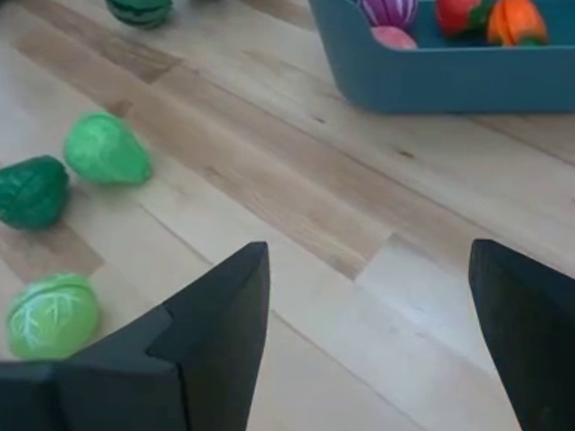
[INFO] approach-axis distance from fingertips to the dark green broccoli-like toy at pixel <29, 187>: 20.9cm.
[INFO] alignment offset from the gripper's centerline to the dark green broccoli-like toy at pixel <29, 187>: 21.3cm to the left, 6.8cm down.
